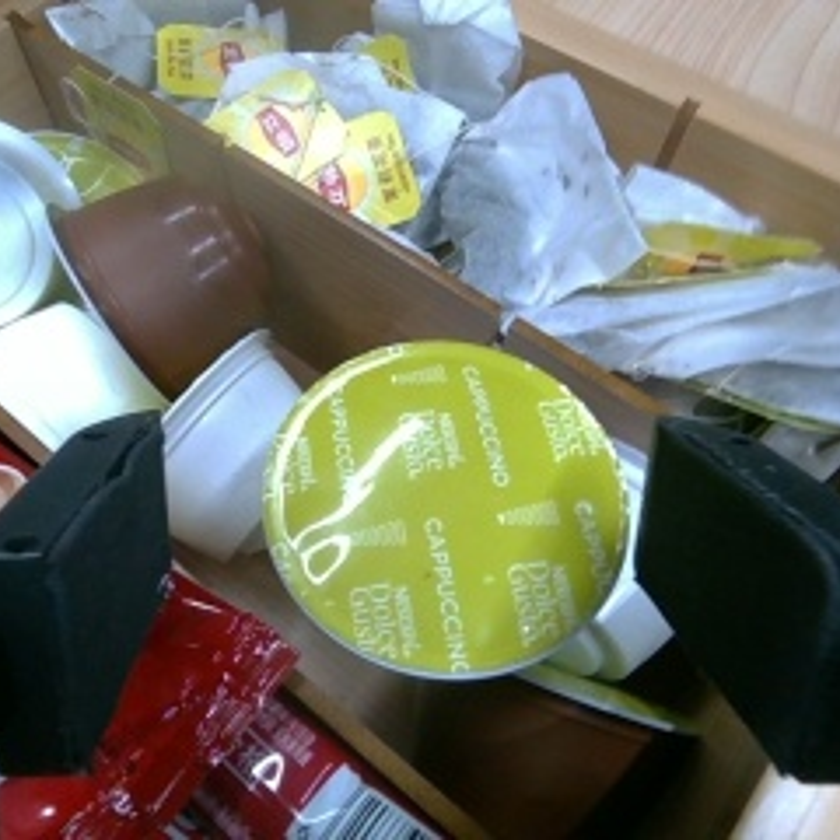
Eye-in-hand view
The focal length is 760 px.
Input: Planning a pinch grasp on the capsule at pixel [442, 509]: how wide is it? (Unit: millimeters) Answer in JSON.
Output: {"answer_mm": 52}
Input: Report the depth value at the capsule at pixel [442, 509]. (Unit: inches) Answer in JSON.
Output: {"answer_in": 4.3}
